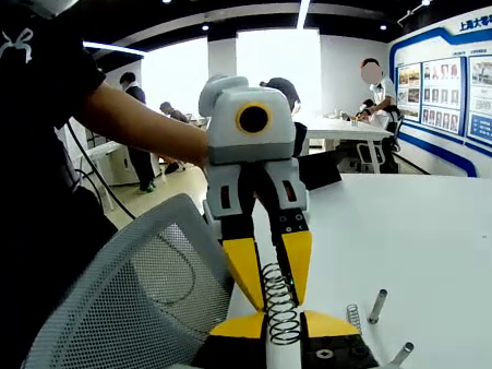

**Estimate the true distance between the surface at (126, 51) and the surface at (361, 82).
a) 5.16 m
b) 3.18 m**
a

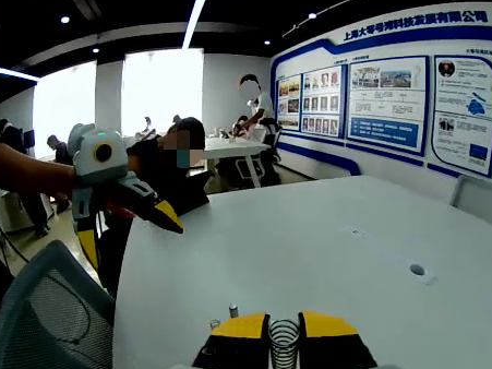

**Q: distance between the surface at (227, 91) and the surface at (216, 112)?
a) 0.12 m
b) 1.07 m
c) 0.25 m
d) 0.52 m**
d

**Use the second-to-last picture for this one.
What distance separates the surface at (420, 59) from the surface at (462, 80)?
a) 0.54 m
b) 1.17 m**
b

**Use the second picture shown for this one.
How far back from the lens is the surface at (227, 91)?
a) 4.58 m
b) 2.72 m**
a

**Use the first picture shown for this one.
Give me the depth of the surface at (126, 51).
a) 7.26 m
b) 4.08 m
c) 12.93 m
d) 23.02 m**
b

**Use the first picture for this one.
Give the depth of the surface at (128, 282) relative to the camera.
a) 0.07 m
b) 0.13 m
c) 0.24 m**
c

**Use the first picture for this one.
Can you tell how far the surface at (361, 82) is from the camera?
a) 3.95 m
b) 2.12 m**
a

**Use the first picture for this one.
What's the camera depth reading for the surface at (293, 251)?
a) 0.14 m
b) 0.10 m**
a

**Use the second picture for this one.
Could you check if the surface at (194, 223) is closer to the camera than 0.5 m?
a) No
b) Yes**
a

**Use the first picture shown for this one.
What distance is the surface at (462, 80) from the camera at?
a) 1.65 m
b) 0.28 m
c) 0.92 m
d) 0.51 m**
a

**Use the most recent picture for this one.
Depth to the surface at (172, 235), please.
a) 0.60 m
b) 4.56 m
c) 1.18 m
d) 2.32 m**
a

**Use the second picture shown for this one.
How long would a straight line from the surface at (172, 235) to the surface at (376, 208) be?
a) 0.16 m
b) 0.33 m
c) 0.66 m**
c

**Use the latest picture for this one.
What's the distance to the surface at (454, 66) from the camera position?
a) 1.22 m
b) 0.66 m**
a

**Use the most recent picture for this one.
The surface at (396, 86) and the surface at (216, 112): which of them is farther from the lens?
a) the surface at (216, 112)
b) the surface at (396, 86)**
a

